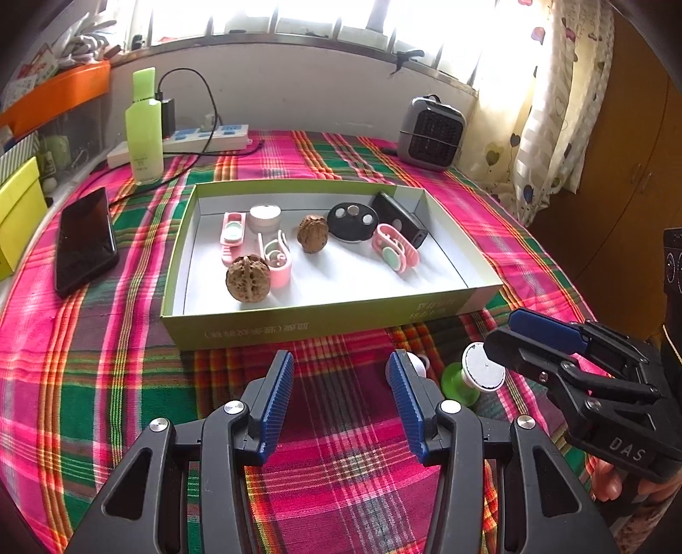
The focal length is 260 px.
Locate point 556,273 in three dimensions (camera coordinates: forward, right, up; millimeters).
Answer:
(304, 330, 25)

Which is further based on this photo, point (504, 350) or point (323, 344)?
point (323, 344)

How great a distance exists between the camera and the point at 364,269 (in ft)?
0.704

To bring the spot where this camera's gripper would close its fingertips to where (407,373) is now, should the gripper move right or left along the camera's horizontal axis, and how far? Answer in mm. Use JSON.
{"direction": "right", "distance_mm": 26}

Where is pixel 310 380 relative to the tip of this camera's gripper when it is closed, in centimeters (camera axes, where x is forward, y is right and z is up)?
(1.4, -1.7, -1.8)

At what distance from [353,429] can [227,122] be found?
1.990ft

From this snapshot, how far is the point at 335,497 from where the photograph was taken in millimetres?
103

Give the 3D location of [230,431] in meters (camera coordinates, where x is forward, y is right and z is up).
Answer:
(0.066, -0.033, -0.043)

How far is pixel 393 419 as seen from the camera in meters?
0.138

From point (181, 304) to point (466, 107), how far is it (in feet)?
2.730

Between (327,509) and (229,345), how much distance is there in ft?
0.353

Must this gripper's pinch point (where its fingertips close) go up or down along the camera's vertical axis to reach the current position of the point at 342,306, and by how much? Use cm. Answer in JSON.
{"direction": "up", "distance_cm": 2.6}

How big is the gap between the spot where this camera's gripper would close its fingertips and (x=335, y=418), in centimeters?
3.7

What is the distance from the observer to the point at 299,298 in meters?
0.181

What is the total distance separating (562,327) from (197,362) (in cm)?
22.4

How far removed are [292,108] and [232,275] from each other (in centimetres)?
52.2

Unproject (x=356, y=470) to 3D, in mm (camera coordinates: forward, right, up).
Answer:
(115, 8, -95)

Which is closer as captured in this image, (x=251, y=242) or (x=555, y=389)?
(x=555, y=389)

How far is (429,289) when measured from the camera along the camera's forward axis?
214 millimetres

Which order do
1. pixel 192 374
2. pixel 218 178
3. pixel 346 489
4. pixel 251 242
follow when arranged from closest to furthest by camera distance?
1. pixel 346 489
2. pixel 192 374
3. pixel 251 242
4. pixel 218 178

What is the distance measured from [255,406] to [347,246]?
6.82 inches

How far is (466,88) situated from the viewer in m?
0.522

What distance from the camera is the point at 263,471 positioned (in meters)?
0.105

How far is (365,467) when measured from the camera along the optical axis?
0.116 m

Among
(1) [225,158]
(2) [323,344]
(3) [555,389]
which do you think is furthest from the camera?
(1) [225,158]

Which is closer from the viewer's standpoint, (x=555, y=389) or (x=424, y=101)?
(x=555, y=389)

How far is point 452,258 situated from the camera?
0.799 feet
